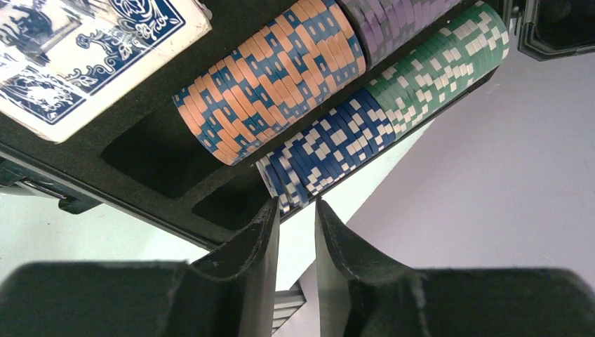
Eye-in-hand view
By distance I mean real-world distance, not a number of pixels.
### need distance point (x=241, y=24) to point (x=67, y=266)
92 millimetres.

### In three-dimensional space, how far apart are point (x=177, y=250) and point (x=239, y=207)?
105 millimetres.

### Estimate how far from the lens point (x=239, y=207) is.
185 millimetres.

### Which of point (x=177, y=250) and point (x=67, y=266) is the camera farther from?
Point (x=177, y=250).

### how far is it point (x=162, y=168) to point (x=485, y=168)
276 millimetres.

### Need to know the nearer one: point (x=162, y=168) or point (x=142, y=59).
Point (x=142, y=59).

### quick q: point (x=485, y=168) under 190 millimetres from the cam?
No.

